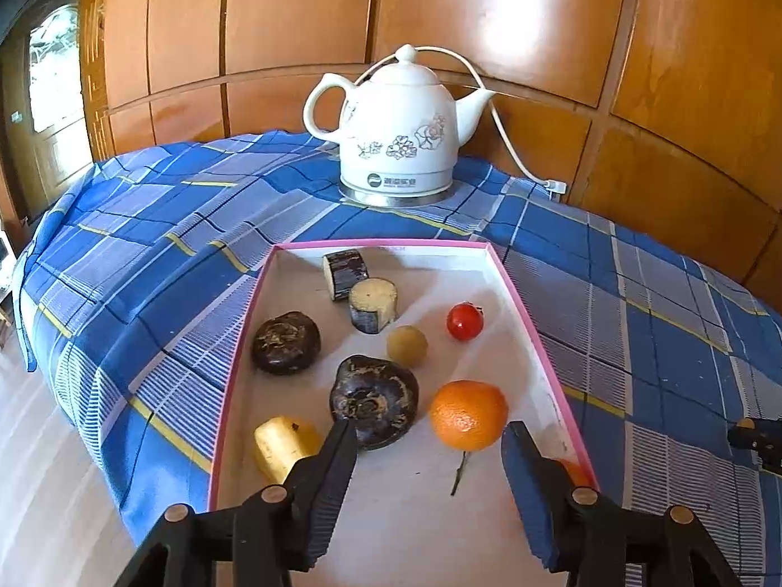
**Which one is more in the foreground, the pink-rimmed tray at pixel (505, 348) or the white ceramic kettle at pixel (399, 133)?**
the pink-rimmed tray

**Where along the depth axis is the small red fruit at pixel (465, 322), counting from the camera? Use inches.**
9.1 in

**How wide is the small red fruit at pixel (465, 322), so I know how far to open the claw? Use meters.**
0.027 m

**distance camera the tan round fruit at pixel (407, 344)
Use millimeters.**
212 mm

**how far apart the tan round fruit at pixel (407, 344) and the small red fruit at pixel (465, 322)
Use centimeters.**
4.5 cm

